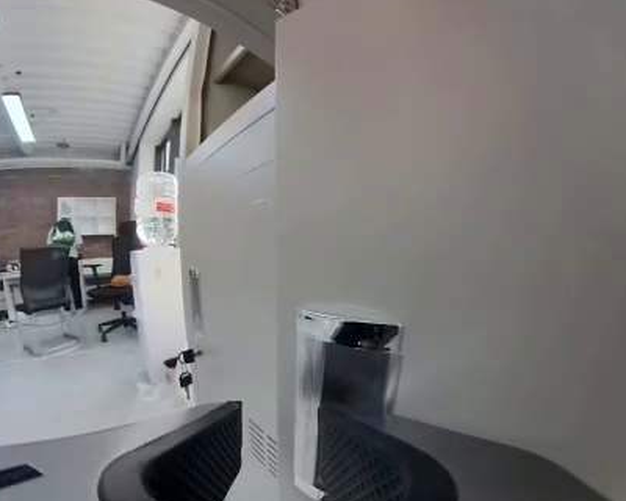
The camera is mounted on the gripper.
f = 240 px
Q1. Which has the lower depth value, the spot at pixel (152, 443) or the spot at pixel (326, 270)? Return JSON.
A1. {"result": "spot at pixel (152, 443)"}

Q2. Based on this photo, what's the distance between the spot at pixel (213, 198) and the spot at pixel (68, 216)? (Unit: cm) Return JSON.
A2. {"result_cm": 466.1}

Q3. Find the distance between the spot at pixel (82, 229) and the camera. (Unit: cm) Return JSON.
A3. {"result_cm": 293.1}

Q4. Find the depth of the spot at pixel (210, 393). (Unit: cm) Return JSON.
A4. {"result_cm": 28.9}

